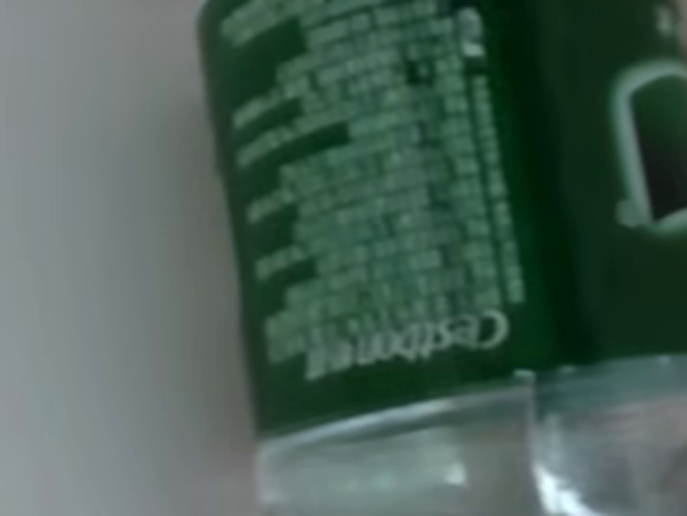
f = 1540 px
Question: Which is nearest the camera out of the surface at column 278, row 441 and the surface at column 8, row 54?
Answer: The surface at column 278, row 441

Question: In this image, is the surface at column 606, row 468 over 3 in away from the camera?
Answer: Yes

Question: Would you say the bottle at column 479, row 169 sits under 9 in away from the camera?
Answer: Yes

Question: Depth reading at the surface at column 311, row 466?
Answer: ~6.7 in

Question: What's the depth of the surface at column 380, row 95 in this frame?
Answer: ~6.7 in

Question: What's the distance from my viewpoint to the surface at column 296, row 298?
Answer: ~6.9 in

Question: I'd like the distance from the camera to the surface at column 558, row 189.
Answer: ~6.5 in

